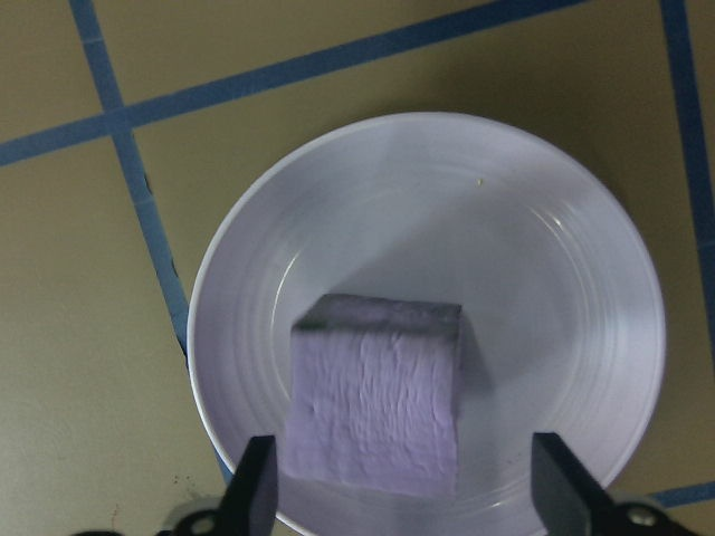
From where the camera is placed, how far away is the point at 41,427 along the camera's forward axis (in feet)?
0.844

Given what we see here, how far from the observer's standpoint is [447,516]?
24.3 cm

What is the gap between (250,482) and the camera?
0.123m

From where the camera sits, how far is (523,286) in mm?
231

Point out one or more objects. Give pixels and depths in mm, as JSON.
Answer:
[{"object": "purple block", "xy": [373, 391], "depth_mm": 190}, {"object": "lavender plate", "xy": [582, 290], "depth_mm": 227}]

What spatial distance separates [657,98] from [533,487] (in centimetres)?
16.8

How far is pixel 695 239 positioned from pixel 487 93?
112mm

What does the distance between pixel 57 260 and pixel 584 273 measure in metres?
0.240

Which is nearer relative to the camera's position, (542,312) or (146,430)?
(542,312)

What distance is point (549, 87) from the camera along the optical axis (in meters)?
0.217

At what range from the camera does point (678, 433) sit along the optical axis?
0.244 m

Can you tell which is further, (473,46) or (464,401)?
(464,401)

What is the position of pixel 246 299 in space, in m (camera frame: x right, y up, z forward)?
(-0.052, -0.015, 0.229)

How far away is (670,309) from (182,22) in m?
0.249

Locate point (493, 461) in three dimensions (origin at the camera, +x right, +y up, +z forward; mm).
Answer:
(61, -94, 245)

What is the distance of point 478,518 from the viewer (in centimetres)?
24.0

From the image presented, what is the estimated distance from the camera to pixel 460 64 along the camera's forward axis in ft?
0.712
